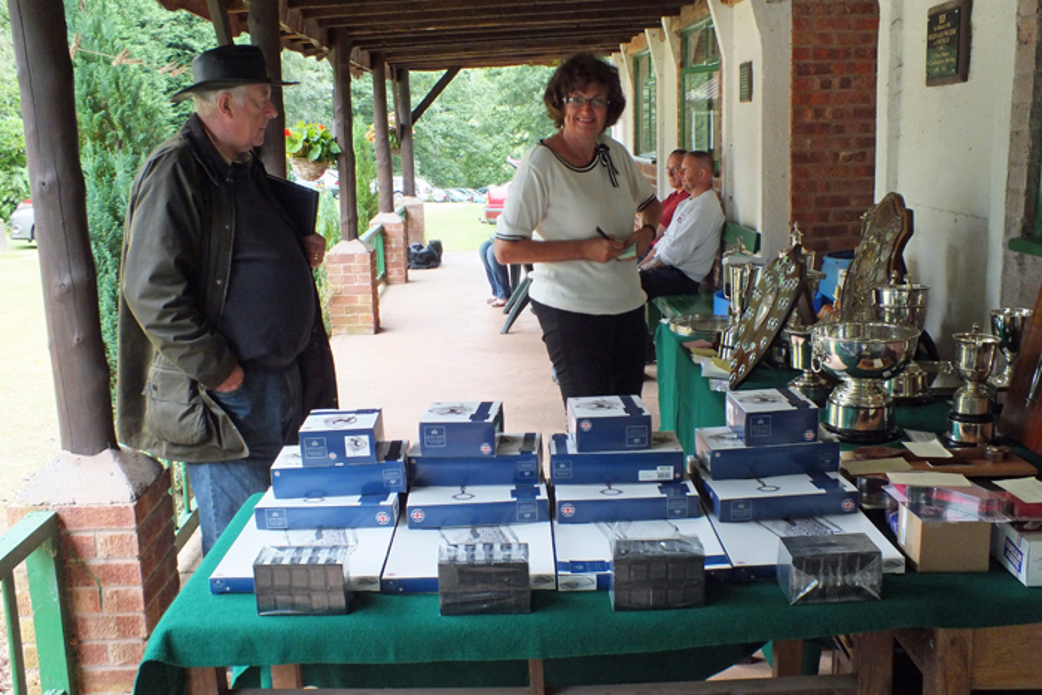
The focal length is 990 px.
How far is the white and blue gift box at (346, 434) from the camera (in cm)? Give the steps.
Edges: (299, 438), (383, 438)
Physical span ≈ 15.4 cm
Span in pixels = 383 − 299 = 84 px
Distance = focal length × physical span ÷ span in pixels = 990 × 15.4 ÷ 84 = 181.5 cm
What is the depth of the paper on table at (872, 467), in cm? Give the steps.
Edges: (841, 468), (910, 464)
Physical span ≈ 13.8 cm
Span in pixels = √((910 − 841)² + (468 − 464)²) = 69 px
Distance = focal length × physical span ÷ span in pixels = 990 × 13.8 ÷ 69 = 198.0 cm
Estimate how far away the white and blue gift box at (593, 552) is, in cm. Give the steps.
Edges: (555, 558), (726, 553)
Physical span ≈ 28.7 cm
Span in pixels = √((726 − 555)² + (558 − 553)²) = 171 px
Distance = focal length × physical span ÷ span in pixels = 990 × 28.7 ÷ 171 = 166.2 cm
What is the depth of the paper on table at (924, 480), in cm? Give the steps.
Edges: (887, 476), (970, 481)
Physical span ≈ 15.0 cm
Span in pixels = √((970 − 887)² + (481 − 476)²) = 83 px
Distance = focal length × physical span ÷ span in pixels = 990 × 15.0 ÷ 83 = 178.9 cm
